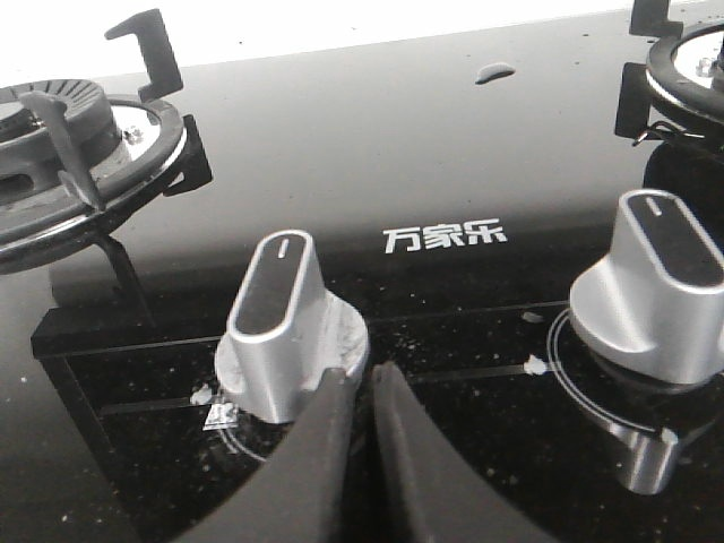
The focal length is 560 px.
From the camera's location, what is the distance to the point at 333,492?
7.0 centimetres

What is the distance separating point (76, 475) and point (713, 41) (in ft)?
1.252

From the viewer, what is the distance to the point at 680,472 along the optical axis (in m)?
0.132

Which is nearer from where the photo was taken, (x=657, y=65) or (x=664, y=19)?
(x=657, y=65)

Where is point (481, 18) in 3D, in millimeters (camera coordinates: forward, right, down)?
(531, 112, -218)

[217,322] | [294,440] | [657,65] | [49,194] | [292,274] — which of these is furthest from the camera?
[657,65]

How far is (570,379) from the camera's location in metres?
0.158

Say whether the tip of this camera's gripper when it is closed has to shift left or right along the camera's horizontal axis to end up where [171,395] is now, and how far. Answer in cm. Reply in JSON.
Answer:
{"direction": "left", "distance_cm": 5.8}

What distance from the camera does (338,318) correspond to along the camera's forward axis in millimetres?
153

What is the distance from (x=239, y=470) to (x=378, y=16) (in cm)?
48.2

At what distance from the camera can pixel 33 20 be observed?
53.3 cm

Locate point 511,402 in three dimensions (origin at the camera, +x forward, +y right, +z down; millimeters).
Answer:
(154, 41, 42)

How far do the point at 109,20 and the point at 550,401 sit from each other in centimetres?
54.1

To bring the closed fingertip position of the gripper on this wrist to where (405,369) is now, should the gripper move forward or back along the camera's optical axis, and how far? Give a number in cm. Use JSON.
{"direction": "forward", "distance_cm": 5.1}

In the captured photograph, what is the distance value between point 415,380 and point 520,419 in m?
0.031

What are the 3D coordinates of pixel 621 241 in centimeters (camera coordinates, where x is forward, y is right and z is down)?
(14.9, 6.9, -0.2)

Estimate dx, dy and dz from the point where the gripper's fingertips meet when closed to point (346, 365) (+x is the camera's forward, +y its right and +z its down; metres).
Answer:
(0.026, -0.004, -0.003)

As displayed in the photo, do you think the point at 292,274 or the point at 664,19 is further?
the point at 664,19

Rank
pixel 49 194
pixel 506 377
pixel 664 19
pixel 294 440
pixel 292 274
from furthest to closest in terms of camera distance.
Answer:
pixel 664 19 → pixel 49 194 → pixel 506 377 → pixel 292 274 → pixel 294 440

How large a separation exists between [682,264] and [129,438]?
152mm

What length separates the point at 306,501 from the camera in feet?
0.221

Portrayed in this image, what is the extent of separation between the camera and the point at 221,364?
14.1cm

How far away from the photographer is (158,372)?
179 mm

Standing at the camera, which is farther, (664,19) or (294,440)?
(664,19)

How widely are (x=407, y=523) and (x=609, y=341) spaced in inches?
3.98

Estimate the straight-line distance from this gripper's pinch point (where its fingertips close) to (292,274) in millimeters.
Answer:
40

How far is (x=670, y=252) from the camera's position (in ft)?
0.438
